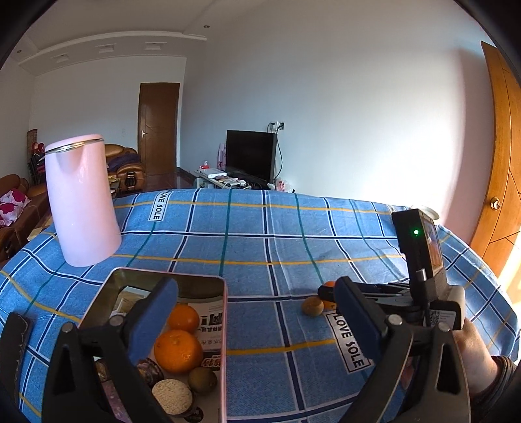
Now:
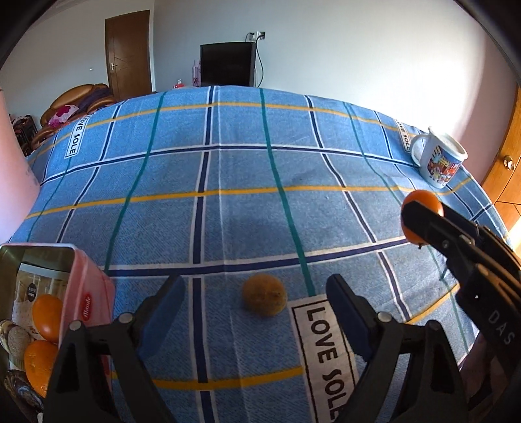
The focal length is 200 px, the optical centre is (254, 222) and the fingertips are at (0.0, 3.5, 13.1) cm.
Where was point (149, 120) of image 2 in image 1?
[223, 211]
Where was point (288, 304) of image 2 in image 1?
[323, 313]
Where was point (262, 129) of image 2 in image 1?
[298, 225]
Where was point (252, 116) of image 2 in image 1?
[292, 216]
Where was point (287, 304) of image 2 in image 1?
[323, 313]
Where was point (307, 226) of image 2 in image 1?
[329, 280]
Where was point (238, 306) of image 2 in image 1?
[300, 313]
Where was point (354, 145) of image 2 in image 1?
[357, 231]
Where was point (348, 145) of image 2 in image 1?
[352, 232]
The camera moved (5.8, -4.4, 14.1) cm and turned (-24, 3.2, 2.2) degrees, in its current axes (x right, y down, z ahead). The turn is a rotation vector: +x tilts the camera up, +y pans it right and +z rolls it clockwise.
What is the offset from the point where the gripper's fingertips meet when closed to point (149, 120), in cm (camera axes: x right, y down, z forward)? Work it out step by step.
In image 1: (223, 211)
Lens distortion: too large to triangulate
Depth ≈ 22.6 cm
Right of the camera ≈ -14.9 cm
Down from the camera ≈ -14.4 cm
From the fingertips = (right, down, depth) - fingertips = (-14.9, -14.4, 22.6) - (0.0, 3.5, 13.1) = (-14.9, -17.9, 9.5) cm
Is that point where the fingertips would close? no
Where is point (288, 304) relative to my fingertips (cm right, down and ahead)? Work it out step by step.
In image 1: (323, 313)
Lens distortion: too large to triangulate
Depth ≈ 12.3 cm
Right of the camera ≈ 2.3 cm
Down from the camera ≈ 5.4 cm
From the fingertips = (right, down, depth) - fingertips = (2.3, 5.4, 12.3) - (0.0, 3.5, 13.1) = (2.3, 1.9, -0.8) cm
Is that point where the fingertips would close? maybe
